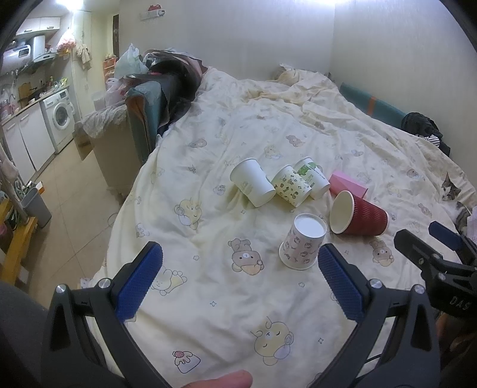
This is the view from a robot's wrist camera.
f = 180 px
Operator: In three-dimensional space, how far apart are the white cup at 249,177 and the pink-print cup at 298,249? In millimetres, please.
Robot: 168 mm
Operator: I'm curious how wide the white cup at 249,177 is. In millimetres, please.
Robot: 59 mm
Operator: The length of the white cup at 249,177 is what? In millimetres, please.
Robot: 95 mm
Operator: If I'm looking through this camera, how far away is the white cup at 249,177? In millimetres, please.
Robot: 356 mm
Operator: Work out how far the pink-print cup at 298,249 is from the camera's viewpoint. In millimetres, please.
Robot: 255 mm
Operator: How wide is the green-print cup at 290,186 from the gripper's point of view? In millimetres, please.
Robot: 76 mm
